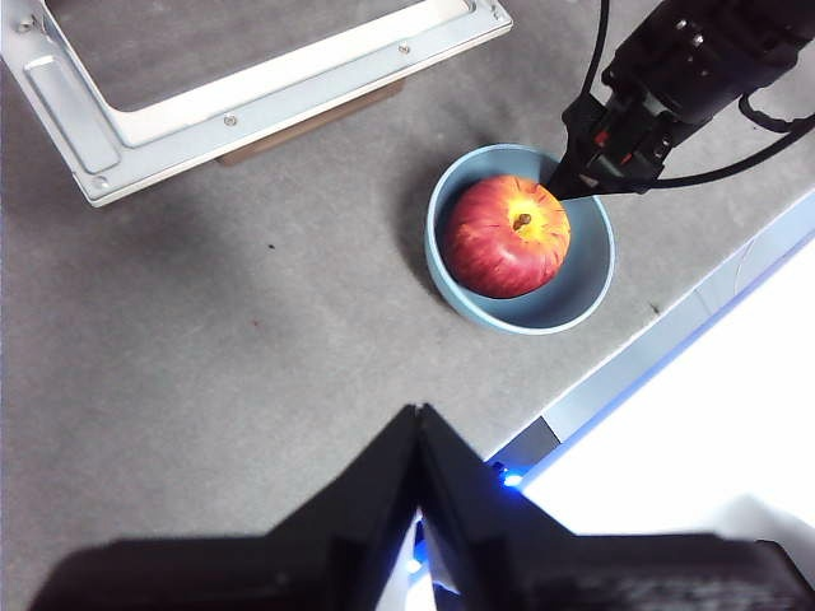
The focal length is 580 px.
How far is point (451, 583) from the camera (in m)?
0.087
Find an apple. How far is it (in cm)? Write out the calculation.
Location: (507, 234)
Endpoints: (484, 294), (529, 181)
Apparent span = √((529 - 484)² + (294 - 181)²) = 122 px
Real span ≈ 7.3 cm
Depth = focal length × real span / apparent span = 580 × 7.3 / 122 = 34.7 cm
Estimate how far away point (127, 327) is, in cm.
32.2
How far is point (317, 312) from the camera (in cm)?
35.4
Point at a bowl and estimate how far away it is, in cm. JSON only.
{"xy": [567, 299], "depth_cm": 35.8}
